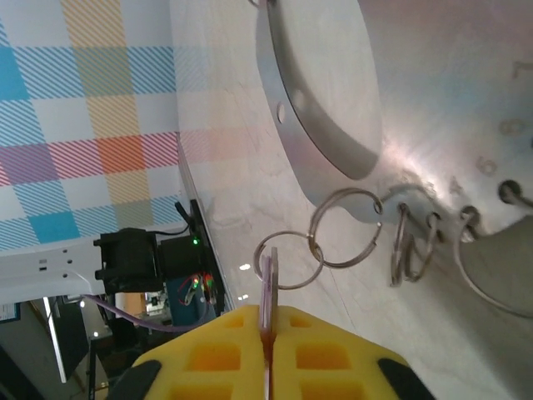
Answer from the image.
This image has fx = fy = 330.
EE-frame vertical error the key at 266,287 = 0.017 m up
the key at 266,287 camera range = 0.082 m
